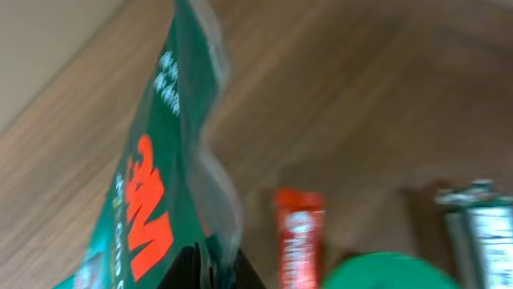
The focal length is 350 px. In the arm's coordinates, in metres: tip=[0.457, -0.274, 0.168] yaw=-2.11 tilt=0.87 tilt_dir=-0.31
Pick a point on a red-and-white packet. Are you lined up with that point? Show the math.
Red-and-white packet: pixel (302, 206)
Spot straight below the gripper: (210, 262)
Offset right in the image ≈ 0.022 m
Offset up in the image ≈ 0.048 m
Image right, in the arm's axes = (cos(yaw), sin(yaw)) = (cos(-2.11), sin(-2.11)) = (-0.513, -0.858)
Image up, in the arm's axes = (-sin(yaw), cos(yaw)) = (0.858, -0.513)
Move = offset right * image right + offset up * image up = 0.022 * (-0.513, -0.858) + 0.048 * (0.858, -0.513) = (0.030, -0.043) m
New position = tip + move = (0.457, -0.274) + (0.030, -0.043) = (0.487, -0.317) m
Distance to move = sqrt(0.030^2 + (-0.043)^2) = 0.052 m
Lined up (within 0.02 m)? 0.052 >= 0.02, so no
